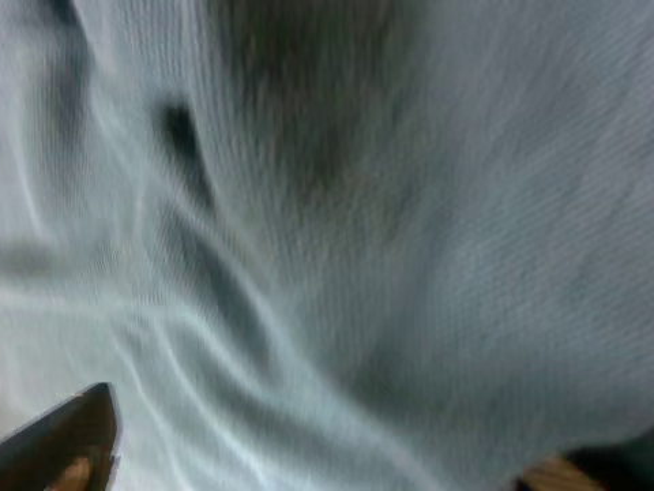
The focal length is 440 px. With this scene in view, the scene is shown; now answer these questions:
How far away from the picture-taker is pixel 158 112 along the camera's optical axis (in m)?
0.11

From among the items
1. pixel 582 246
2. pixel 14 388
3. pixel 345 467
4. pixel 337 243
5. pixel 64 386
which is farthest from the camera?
pixel 14 388

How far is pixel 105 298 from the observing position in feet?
0.50

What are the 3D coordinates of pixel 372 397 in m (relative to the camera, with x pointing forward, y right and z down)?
(0.119, 0.012, 0.041)

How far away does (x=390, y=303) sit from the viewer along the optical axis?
106mm

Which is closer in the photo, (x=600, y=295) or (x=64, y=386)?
(x=600, y=295)

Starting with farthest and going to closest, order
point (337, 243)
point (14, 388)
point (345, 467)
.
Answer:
point (14, 388)
point (345, 467)
point (337, 243)

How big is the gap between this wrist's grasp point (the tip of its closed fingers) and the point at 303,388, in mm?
34

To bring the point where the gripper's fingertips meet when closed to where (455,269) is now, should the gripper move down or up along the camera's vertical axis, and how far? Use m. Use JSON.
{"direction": "up", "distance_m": 0.029}

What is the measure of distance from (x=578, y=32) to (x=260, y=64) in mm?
59

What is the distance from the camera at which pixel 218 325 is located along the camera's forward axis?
0.436 ft

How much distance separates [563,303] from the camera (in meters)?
0.09

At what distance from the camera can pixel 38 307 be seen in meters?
0.17

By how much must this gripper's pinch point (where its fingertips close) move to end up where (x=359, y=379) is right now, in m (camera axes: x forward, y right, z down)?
(0.024, 0.014, 0.001)

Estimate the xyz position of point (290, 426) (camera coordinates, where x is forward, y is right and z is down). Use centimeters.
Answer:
(13.7, -1.1, 5.6)

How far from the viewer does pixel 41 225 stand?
0.495 feet

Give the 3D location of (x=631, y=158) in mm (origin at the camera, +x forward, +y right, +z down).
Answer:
(77, 51, -15)

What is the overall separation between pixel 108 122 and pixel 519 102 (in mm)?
104

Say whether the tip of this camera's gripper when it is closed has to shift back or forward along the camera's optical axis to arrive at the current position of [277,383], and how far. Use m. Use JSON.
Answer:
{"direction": "forward", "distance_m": 0.037}

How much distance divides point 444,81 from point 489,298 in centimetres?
4.5

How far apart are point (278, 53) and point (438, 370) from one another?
3.19 inches

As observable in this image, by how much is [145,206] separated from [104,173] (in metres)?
0.02

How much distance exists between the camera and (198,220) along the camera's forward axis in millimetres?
120

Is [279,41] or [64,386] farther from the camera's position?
[64,386]

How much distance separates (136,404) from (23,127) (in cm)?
10.8

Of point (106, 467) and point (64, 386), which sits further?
point (64, 386)

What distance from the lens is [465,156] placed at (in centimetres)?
8.7
